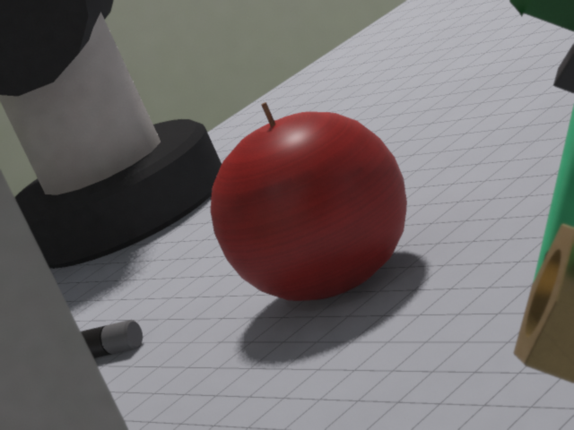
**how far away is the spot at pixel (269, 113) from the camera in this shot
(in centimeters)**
72.5 cm

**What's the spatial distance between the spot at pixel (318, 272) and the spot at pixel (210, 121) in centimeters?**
300.6 cm

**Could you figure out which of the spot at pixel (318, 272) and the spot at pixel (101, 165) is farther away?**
the spot at pixel (101, 165)

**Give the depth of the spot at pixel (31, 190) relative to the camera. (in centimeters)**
100.9 cm

